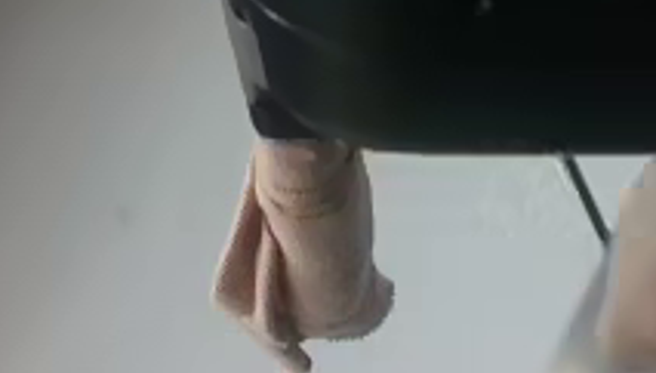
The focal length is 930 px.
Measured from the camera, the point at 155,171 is 1350 millimeters away.
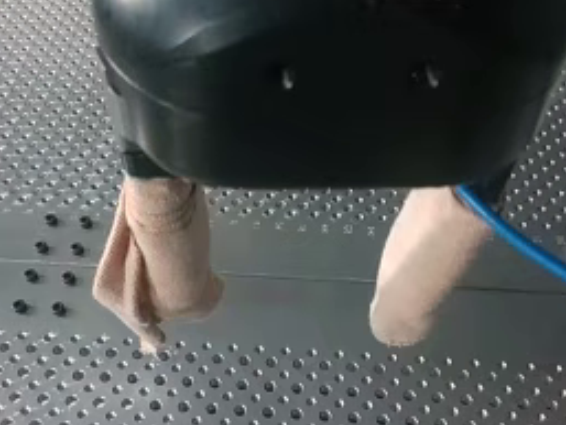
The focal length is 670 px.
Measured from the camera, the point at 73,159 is 638 millimeters away.
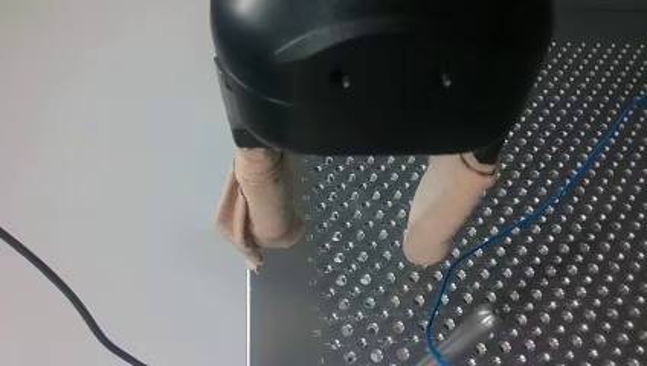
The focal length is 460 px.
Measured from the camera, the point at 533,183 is 448 millimeters away.
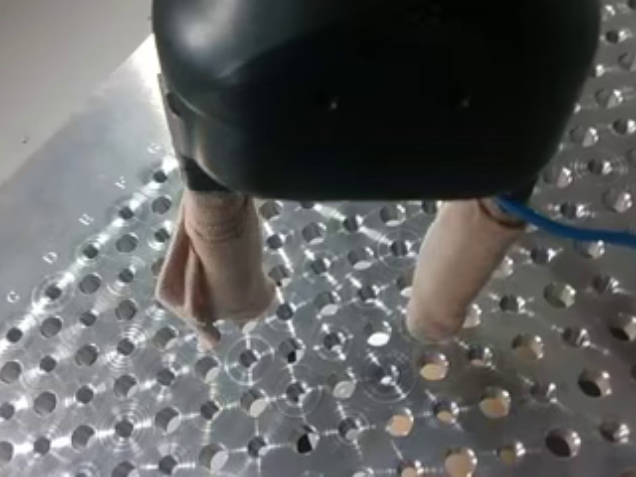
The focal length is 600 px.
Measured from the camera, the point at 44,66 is 296 millimeters away.
